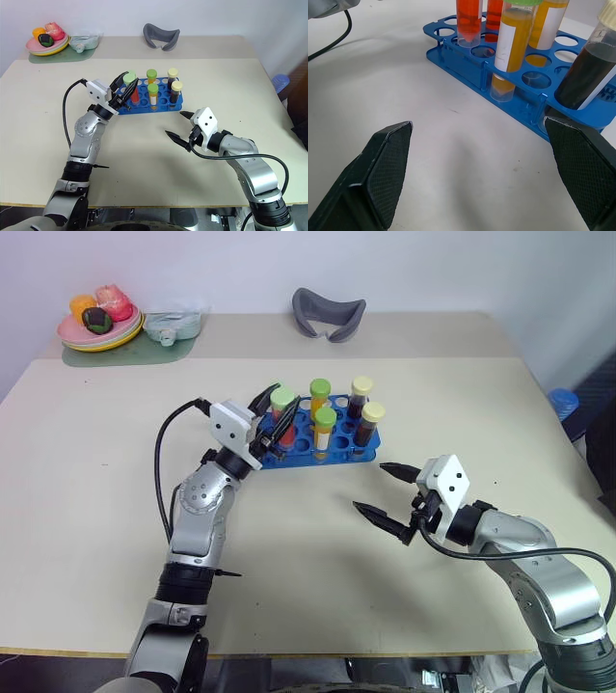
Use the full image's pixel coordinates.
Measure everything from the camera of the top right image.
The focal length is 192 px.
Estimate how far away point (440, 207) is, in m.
0.145
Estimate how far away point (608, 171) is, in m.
0.060
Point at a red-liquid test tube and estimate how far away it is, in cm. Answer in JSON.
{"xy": [468, 20], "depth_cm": 20.5}
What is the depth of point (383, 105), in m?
0.216
